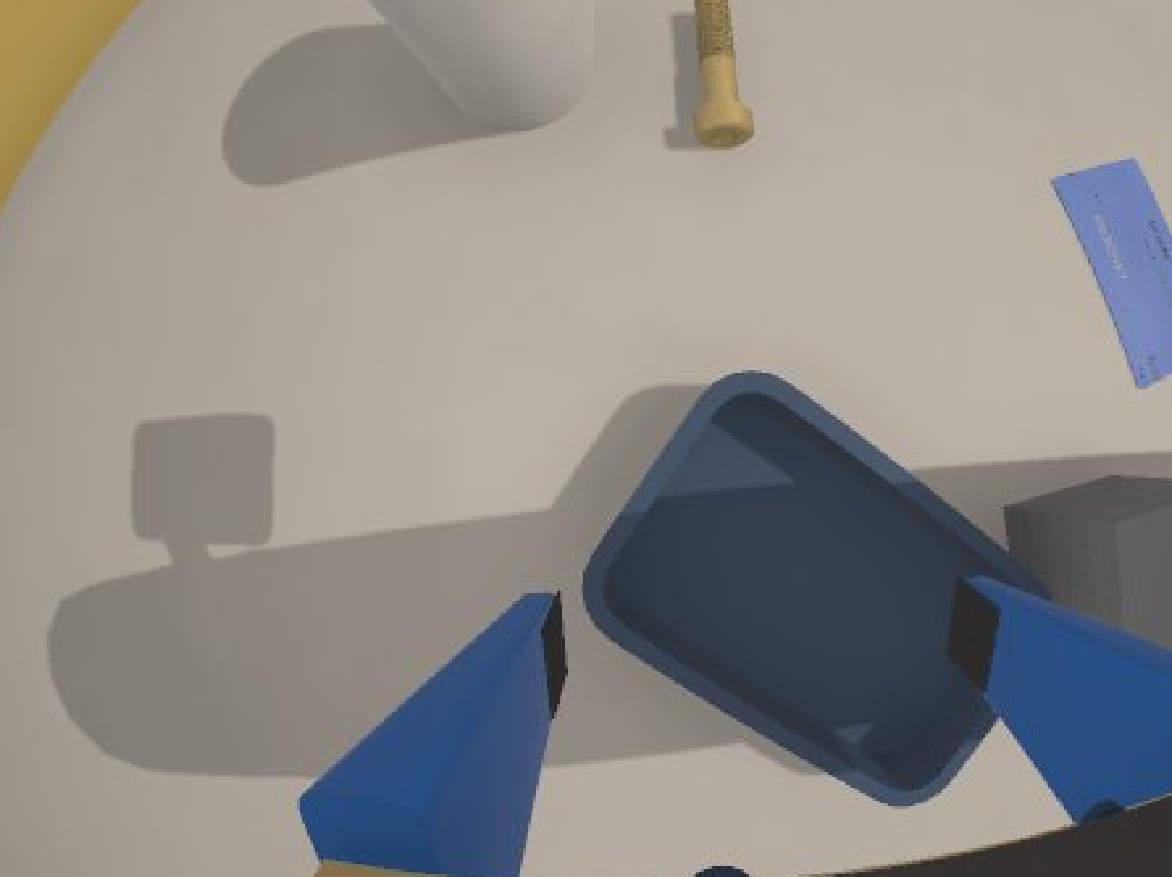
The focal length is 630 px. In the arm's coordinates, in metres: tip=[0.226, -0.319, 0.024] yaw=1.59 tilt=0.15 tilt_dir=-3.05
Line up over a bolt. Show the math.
Bolt: pixel (718, 77)
Where the gripper would land: (732, 569)
Gap right in the image ≈ 0.000 m
Gap up in the image ≈ 0.155 m
Image right, in the arm's axes = (cos(yaw), sin(yaw)) = (cos(1.59), sin(1.59)) = (-0.019, 1.000)
Image up, in the arm's axes = (-sin(yaw), cos(yaw)) = (-1.000, -0.019)
Move = gap right × image right + gap up × image up = 0.000 × (-0.019, 1.000) + 0.155 × (-1.000, -0.019) = (-0.155, -0.003) m
Target = tip + move = (0.226, -0.319) + (-0.155, -0.003) = (0.071, -0.322) m
Distance to move = √((-0.155)² + (-0.003)²) = 0.155 m
Lined up before moving (within 0.02 m)? 0.155 ≥ 0.02, so no
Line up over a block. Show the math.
Block: pixel (1139, 557)
Where the gripper would land: (732, 569)
Gap right in the image ≈ 0.102 m
Gap up in the image ≈ 0.007 m
Image right, in the arm's axes = (cos(yaw), sin(yaw)) = (cos(1.59), sin(1.59)) = (-0.019, 1.000)
Image up, in the arm's axes = (-sin(yaw), cos(yaw)) = (-1.000, -0.019)
Move = gap right × image right + gap up × image up = 0.102 × (-0.019, 1.000) + 0.007 × (-1.000, -0.019) = (-0.009, 0.102) m
Target = tip + move = (0.226, -0.319) + (-0.009, 0.102) = (0.217, -0.217) m
Distance to move = √((-0.009)² + 0.102²) = 0.102 m
Lined up before moving (within 0.02 m)? 0.102 ≥ 0.02, so no
